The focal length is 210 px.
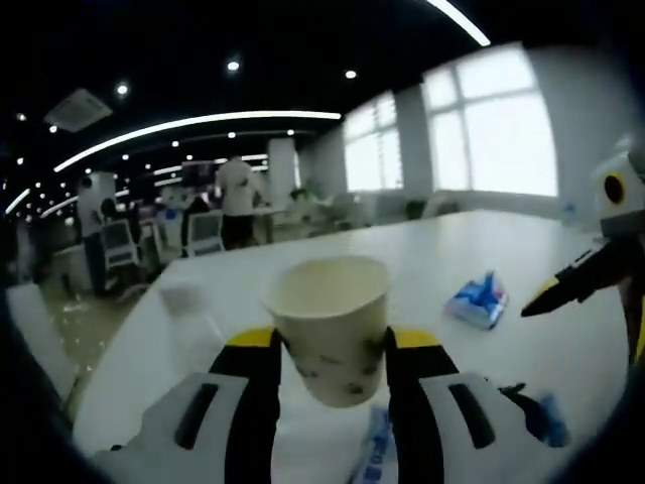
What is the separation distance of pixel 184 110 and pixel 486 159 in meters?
4.660

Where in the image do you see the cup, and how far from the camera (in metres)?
(331, 328), 0.077 metres

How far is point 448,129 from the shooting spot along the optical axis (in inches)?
85.99

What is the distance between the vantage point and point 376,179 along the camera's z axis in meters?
3.723

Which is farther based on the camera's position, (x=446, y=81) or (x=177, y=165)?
(x=177, y=165)

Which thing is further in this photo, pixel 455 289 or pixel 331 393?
pixel 455 289

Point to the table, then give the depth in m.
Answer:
[485,247], 0.632 m

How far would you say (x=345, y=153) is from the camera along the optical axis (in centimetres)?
447.0

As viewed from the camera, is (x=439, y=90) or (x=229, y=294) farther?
(x=439, y=90)

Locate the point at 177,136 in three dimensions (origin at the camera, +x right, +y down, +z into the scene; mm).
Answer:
(-3530, -2307, 3597)

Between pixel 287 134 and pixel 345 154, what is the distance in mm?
1941

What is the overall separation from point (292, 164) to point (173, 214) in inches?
133.90

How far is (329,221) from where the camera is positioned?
2.989 m

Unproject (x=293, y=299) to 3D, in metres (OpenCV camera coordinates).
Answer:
(-0.016, 0.027, 0.089)

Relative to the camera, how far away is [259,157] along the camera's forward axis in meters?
5.659

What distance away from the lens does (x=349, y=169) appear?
444.6cm

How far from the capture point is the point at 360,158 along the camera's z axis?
13.231 ft

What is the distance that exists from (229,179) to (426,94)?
2.834 m

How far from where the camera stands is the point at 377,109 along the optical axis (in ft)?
10.715
